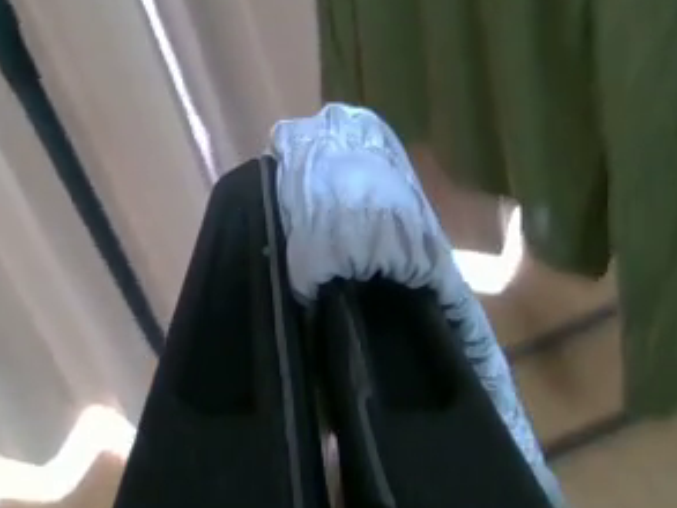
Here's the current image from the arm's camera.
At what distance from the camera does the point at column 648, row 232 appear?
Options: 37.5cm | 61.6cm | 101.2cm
61.6cm
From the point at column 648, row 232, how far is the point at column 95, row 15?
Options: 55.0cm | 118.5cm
55.0cm
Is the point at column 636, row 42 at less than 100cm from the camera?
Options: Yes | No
Yes
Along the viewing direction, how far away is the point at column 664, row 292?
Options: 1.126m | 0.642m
0.642m
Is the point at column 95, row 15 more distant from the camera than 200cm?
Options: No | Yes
No
